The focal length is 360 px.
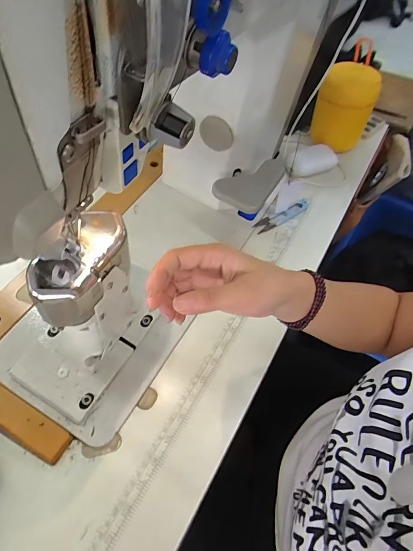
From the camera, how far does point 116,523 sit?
35.2 centimetres

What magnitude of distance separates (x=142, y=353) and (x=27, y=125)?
334 mm

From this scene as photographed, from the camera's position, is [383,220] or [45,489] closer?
[45,489]

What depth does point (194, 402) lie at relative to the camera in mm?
421

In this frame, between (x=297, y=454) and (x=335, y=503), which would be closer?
(x=335, y=503)

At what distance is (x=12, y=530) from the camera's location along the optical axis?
350 millimetres

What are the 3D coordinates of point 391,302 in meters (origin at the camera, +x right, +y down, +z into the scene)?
(0.210, 0.030, 0.413)

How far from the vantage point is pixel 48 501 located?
0.364m

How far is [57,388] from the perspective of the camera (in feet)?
1.333

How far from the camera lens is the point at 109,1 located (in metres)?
0.150

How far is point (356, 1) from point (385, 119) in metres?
0.277

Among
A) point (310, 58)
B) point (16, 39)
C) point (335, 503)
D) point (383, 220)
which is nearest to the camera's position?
point (16, 39)

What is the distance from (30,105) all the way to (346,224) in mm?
593

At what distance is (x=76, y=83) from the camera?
0.161 meters

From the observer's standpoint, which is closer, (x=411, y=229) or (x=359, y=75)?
(x=359, y=75)

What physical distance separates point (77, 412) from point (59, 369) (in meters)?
0.053

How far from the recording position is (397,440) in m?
0.280

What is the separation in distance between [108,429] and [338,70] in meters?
0.623

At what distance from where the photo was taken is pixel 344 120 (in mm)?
605

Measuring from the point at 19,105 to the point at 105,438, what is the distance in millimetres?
356

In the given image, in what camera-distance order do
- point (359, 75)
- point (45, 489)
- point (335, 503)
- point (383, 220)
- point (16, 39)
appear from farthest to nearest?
point (383, 220) > point (359, 75) > point (45, 489) > point (335, 503) > point (16, 39)

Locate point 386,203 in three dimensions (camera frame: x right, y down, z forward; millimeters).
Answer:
(401, -160, 810)

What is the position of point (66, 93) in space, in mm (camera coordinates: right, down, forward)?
(-58, -75, 150)
